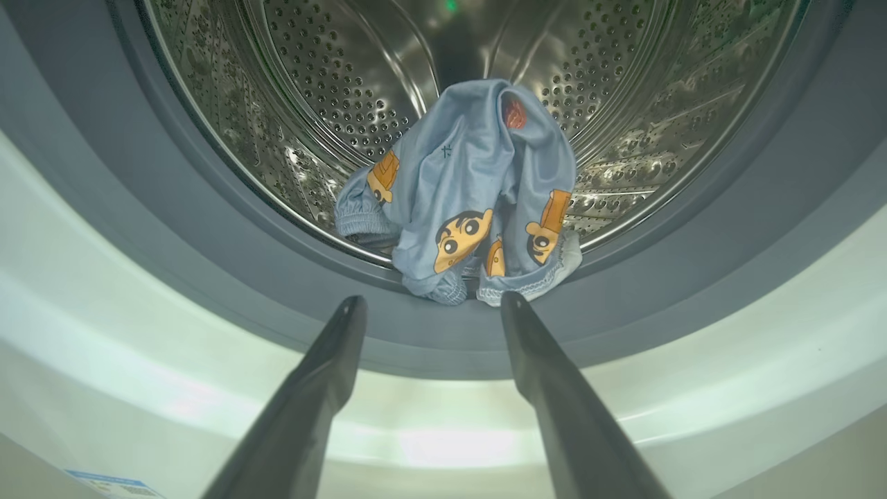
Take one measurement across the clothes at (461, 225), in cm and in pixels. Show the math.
Real size ≈ 11.4 cm
Edge pixels: (402, 280), (562, 132)
Apparent size = √((562 - 402)² + (280 - 132)²) = 218 px
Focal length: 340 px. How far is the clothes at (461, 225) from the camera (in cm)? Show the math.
Depth = focal length · real size / apparent size = 340 · 11.4 / 218 = 17.8 cm
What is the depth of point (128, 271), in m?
0.121
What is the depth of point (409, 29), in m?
0.323
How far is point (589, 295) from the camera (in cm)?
18.2
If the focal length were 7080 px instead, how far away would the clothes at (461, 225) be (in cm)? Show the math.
Depth = focal length · real size / apparent size = 7080 · 11.4 / 218 = 370.2 cm
